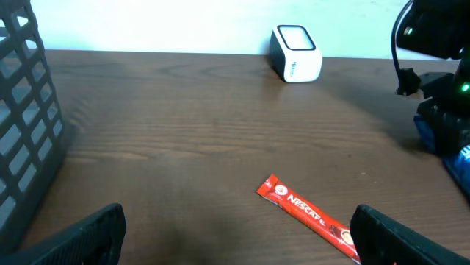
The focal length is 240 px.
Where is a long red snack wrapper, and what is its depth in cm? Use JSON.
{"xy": [273, 191], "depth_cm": 28.3}
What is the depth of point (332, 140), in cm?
37.9
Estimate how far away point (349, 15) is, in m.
0.595
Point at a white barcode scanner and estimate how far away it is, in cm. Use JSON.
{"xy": [296, 56], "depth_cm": 48.2}
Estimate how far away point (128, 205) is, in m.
0.259
